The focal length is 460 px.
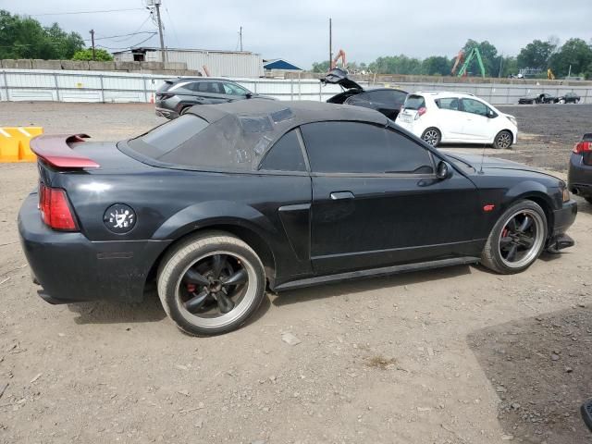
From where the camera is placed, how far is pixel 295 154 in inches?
135

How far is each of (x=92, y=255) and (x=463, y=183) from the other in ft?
9.59

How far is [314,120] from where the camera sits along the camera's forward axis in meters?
3.56

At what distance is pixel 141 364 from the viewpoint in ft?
9.57

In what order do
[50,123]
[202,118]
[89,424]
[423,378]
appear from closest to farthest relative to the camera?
[89,424]
[423,378]
[202,118]
[50,123]

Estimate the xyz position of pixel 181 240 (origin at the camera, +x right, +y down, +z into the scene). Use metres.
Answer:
(-0.75, 0.12, 3.06)

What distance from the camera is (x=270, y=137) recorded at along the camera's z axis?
11.1 ft

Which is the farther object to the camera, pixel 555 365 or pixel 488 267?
pixel 488 267

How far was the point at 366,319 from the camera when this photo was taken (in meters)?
3.53

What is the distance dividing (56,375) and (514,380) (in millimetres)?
2790

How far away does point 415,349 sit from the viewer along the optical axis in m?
3.18

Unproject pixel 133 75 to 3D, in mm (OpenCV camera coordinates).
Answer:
(-9013, -8140, 25797)

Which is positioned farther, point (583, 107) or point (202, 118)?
point (583, 107)

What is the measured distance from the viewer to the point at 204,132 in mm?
3455

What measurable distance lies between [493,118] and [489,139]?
559 mm

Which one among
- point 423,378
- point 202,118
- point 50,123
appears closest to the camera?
point 423,378

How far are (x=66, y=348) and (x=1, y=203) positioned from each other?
3960mm

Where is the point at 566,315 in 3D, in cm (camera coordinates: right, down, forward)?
(213, 74, 366)

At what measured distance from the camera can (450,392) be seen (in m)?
2.75

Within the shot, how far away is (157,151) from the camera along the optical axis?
3430 mm

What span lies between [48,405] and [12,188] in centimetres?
522

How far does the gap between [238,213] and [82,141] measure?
178 centimetres

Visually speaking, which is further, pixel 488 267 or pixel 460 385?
pixel 488 267
